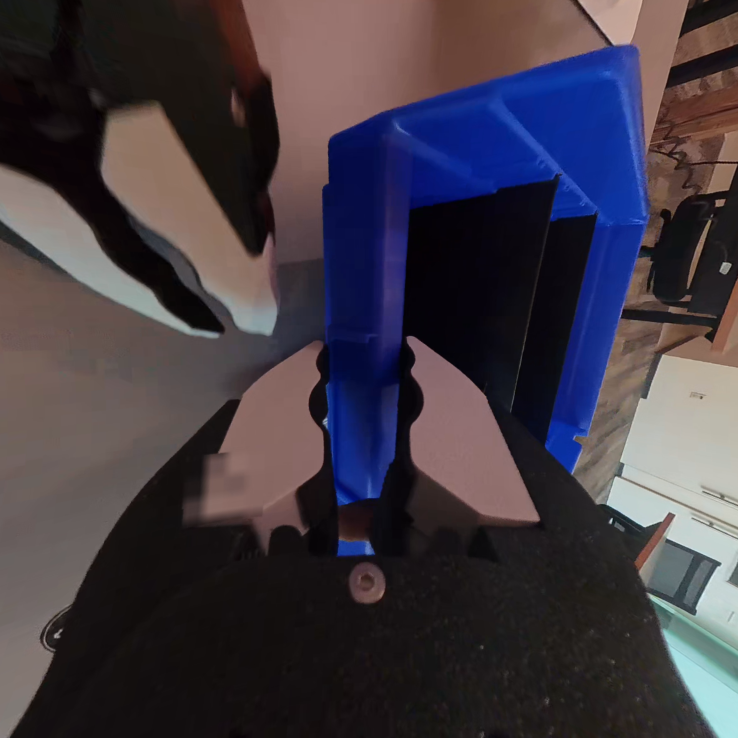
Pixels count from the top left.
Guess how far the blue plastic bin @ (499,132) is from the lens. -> The camera is 91 millimetres from the blue plastic bin @ (499,132).
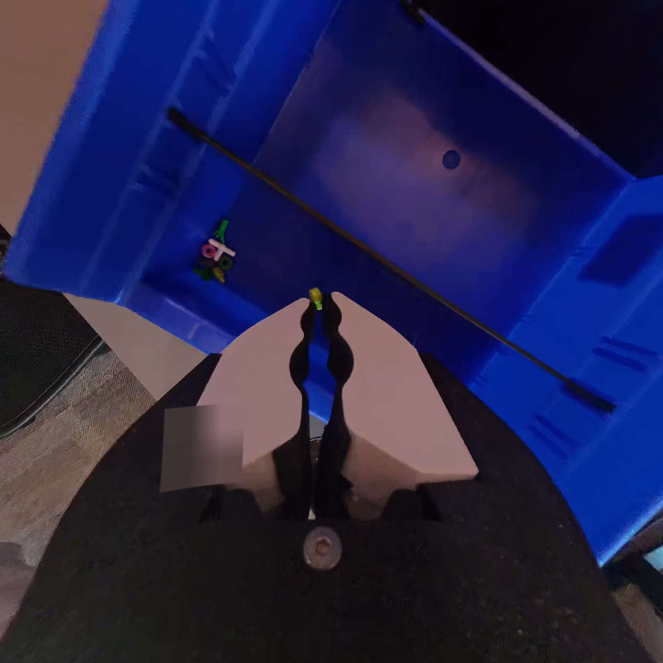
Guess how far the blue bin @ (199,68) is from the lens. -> The camera is 103 millimetres from the blue bin @ (199,68).
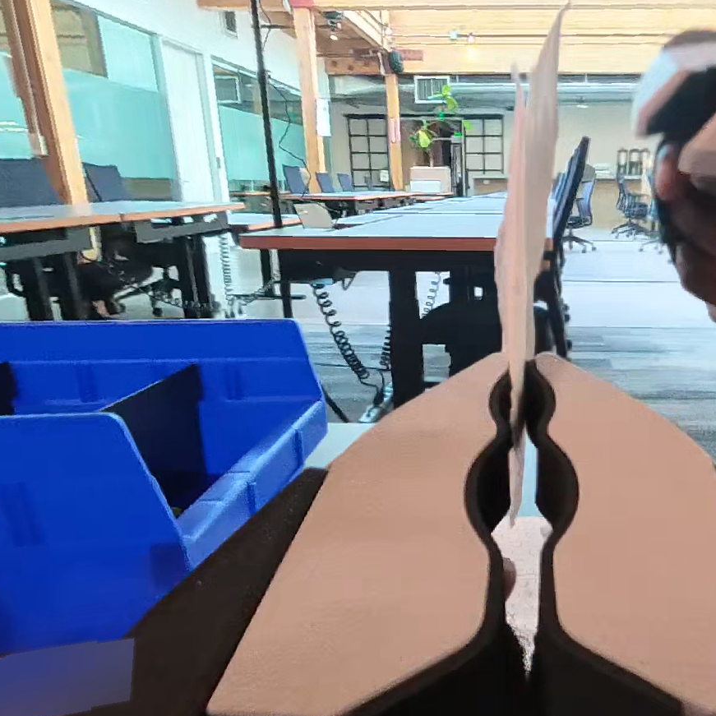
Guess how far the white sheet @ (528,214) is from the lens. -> The camera is 114 millimetres from the white sheet @ (528,214).
